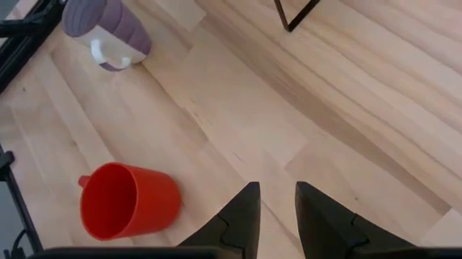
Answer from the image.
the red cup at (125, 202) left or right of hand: Left.
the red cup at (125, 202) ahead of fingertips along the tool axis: 20.6 cm.
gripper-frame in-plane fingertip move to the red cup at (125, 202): Left by 18.7 cm / down by 13.9 cm.
